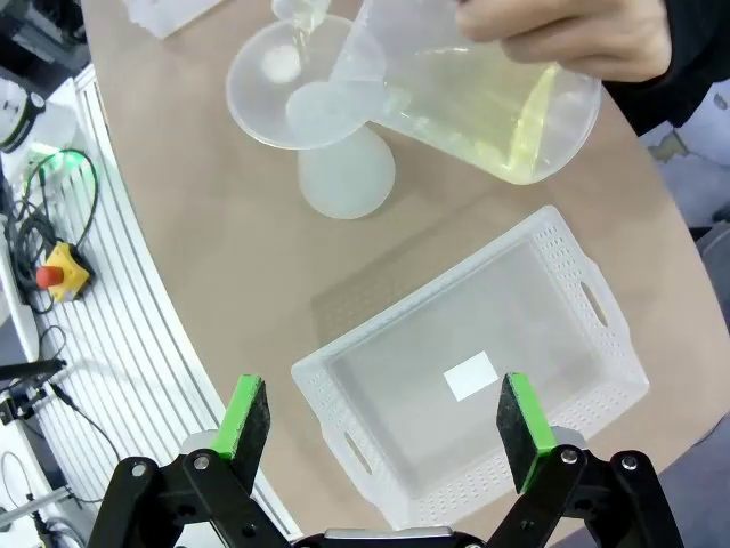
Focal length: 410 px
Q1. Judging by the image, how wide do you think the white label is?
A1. Probably around 0.052 meters.

